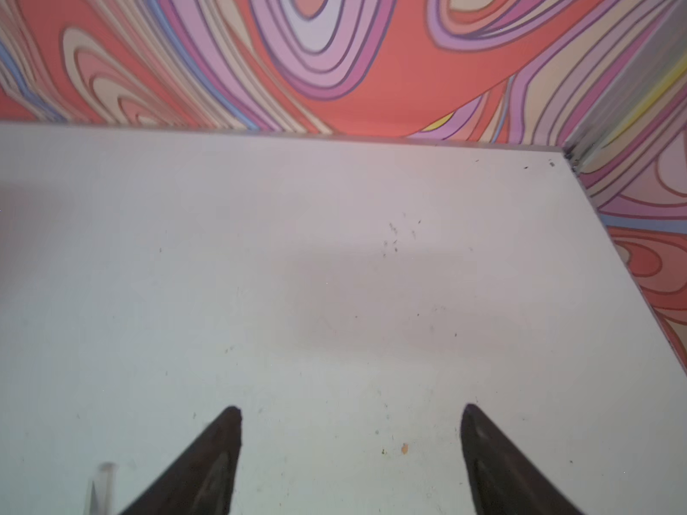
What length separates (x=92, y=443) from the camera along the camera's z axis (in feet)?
0.80

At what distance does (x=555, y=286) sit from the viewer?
34.2 centimetres

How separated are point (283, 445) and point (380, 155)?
36.4 cm

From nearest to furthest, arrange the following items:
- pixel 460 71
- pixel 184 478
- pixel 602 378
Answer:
pixel 184 478, pixel 602 378, pixel 460 71

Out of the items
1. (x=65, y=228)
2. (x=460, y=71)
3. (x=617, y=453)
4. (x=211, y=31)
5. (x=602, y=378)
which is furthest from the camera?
(x=460, y=71)

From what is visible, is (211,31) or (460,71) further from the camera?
(460,71)

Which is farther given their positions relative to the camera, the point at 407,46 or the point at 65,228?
the point at 407,46

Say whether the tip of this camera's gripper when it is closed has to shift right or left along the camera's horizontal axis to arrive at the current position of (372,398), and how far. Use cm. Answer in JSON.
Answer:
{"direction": "right", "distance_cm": 2.4}

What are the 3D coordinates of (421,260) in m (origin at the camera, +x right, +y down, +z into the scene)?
(0.095, 0.004, 0.349)

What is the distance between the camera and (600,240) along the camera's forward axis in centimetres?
38.0

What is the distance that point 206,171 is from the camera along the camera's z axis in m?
0.40

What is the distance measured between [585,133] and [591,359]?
35.2cm

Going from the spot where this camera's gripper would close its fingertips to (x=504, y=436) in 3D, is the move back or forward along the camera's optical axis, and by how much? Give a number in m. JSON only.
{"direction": "back", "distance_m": 0.020}

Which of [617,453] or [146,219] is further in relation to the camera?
[146,219]

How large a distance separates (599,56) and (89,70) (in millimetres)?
706

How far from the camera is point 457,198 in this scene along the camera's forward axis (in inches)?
15.88

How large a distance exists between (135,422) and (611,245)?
573 millimetres

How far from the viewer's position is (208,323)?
11.69 inches

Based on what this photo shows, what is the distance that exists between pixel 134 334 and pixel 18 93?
419mm

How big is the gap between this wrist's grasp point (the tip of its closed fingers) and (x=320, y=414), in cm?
18.8

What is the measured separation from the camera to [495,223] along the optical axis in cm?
38.5

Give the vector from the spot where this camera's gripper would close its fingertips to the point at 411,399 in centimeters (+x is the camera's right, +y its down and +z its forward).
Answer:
(6.1, 7.5, 17.7)

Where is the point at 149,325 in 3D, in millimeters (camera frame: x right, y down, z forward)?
(-192, 63, 292)

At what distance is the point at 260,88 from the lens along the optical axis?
428 mm

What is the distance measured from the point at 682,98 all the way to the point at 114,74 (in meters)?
0.75

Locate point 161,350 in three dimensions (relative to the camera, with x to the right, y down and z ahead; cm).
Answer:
(-17.3, 8.3, 28.1)

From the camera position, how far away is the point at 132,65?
40.3 centimetres
